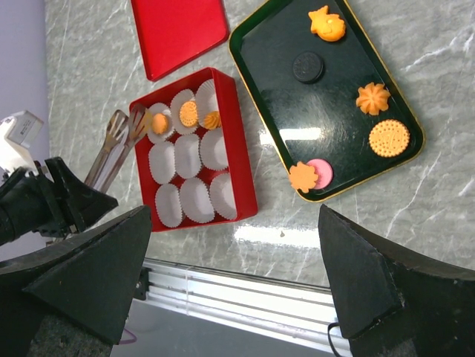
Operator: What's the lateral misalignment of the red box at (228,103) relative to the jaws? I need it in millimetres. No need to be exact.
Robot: Estimate: 21 millimetres to the left.
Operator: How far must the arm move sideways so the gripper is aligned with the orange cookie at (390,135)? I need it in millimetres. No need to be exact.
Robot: Maybe 196 millimetres to the right.
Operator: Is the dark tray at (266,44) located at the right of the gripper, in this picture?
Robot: Yes
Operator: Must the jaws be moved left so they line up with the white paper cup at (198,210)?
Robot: Yes
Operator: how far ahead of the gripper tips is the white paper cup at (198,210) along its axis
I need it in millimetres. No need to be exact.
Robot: 218 millimetres.
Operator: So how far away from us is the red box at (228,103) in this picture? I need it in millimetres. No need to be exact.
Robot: Approximately 472 millimetres.
